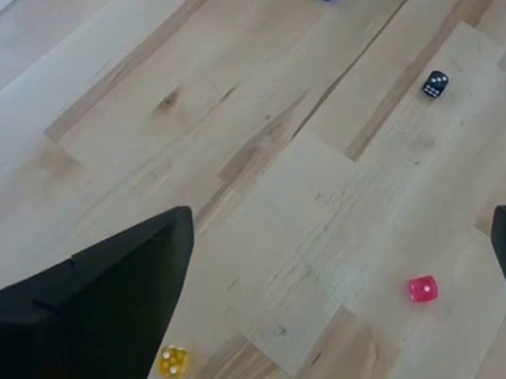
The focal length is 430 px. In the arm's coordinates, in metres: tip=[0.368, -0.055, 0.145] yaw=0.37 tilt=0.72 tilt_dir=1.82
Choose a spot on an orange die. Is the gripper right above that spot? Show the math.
Orange die: pixel (174, 354)
Going straight down, the gripper lands at: (296, 272)
Offset right in the picture ≈ -0.068 m
Offset up in the picture ≈ -0.045 m
Picture right, in the arm's axes = (cos(yaw), sin(yaw)) = (cos(0.37), sin(0.37)) = (0.932, 0.362)
Picture up, in the arm's axes = (-sin(yaw), cos(yaw)) = (-0.362, 0.932)
Move = offset right · picture right + offset up · picture up = -0.068 · (0.932, 0.362) + (-0.045) · (-0.362, 0.932) = (-0.047, -0.067) m
Target = tip + move = (0.368, -0.055) + (-0.047, -0.067) = (0.321, -0.122) m
Distance to move = √((-0.047)² + (-0.067)²) = 0.082 m
Lined up (within 0.02 m)? 0.082 ≥ 0.02, so no
